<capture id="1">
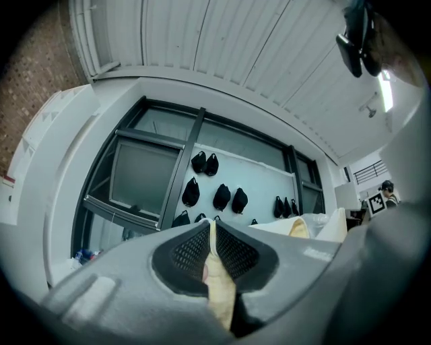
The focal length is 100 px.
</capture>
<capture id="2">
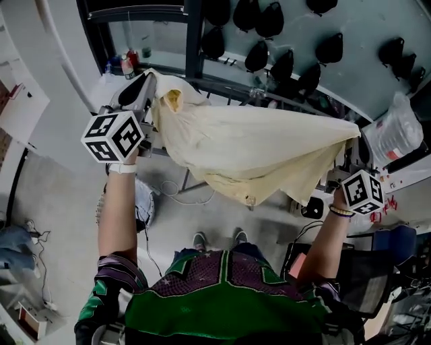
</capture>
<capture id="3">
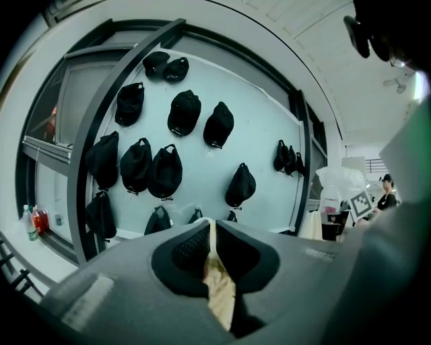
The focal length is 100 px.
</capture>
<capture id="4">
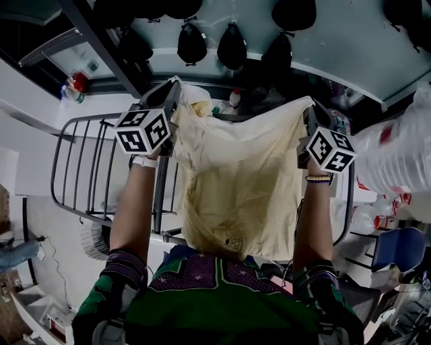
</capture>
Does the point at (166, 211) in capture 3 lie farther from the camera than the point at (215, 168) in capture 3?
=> no
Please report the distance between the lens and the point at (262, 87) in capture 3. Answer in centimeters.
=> 87.6 centimetres
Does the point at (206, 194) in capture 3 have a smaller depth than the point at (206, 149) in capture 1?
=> yes
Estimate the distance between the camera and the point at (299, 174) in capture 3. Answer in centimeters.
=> 88.9 centimetres
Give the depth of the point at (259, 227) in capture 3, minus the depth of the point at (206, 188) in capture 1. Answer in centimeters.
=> -32.2 centimetres
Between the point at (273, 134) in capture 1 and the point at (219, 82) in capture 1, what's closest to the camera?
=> the point at (219, 82) in capture 1
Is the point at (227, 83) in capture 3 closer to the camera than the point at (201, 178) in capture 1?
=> yes
